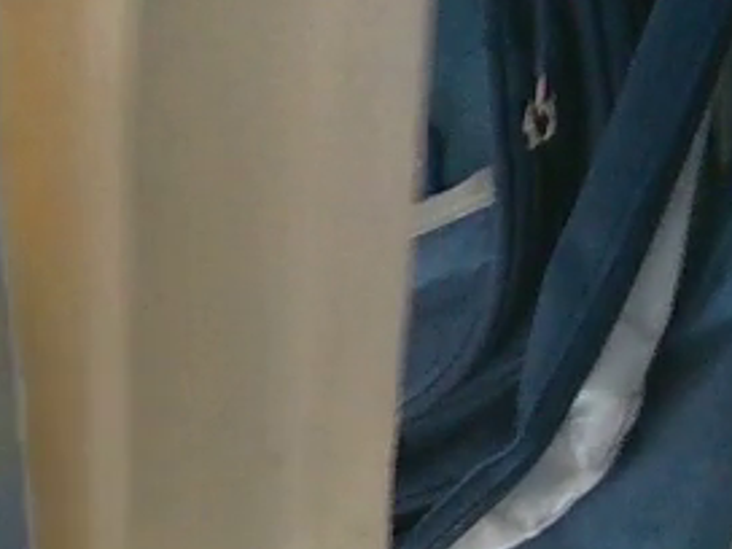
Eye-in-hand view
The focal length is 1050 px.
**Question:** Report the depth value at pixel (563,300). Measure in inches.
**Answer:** Around 9.2 inches.

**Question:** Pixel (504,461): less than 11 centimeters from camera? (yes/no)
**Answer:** No.

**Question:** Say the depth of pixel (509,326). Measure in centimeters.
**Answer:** Around 26.3 centimeters.

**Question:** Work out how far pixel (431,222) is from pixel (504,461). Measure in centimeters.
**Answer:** Around 7.8 centimeters.

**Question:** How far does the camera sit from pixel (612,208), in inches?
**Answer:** Around 9.1 inches.

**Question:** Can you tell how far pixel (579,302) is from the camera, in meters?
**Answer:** Around 0.233 meters.

